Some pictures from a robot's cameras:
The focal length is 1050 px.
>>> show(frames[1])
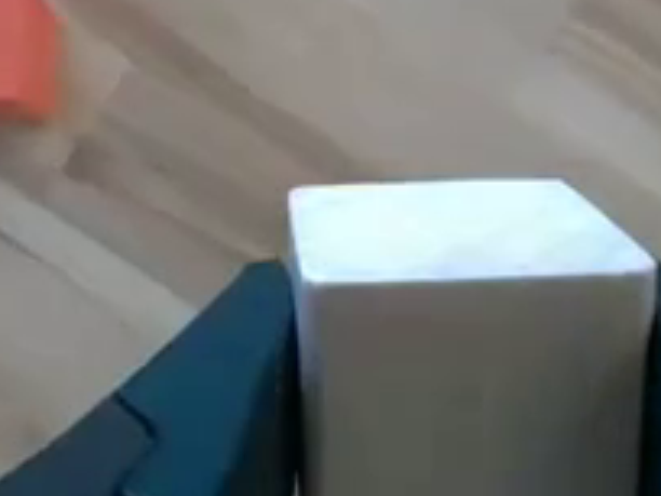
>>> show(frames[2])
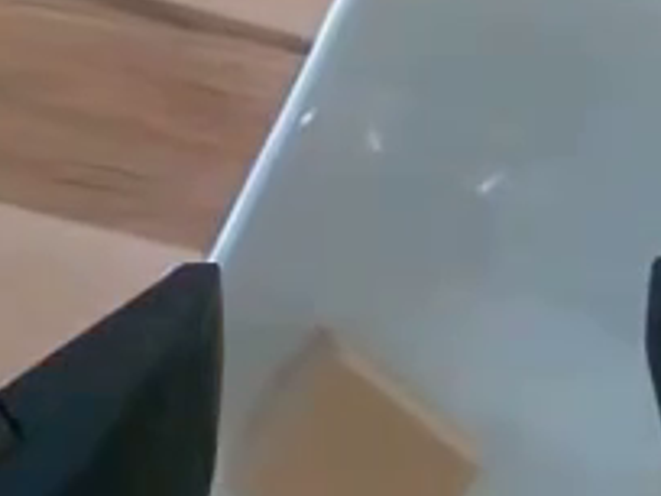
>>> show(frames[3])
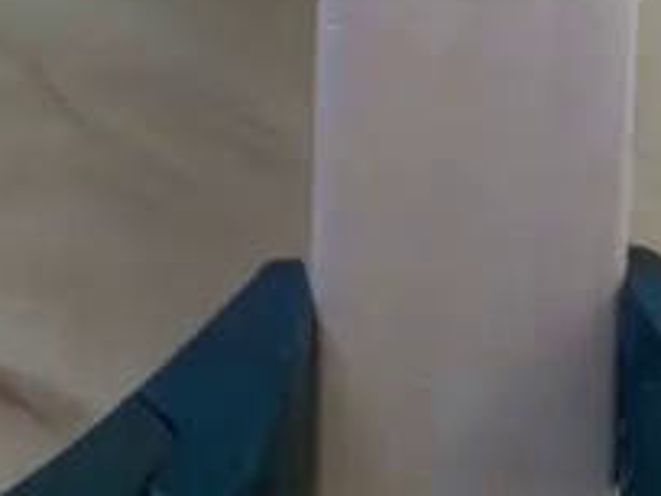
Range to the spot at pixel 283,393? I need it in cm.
About 8.1 centimetres.

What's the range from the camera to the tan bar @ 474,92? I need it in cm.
About 9.7 centimetres.

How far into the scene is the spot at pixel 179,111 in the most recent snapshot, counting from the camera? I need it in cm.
About 13.4 centimetres.

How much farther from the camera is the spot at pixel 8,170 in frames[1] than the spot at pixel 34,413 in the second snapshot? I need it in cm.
19.2 centimetres.

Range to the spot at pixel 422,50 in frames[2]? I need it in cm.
About 20.3 centimetres.

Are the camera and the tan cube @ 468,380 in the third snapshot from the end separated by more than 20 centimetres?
No.

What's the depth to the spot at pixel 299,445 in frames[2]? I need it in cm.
About 17.4 centimetres.

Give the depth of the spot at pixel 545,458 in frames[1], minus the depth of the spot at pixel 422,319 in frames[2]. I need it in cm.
-12.0 centimetres.

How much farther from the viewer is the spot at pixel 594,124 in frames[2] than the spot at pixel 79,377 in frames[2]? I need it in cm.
About 12.8 centimetres.

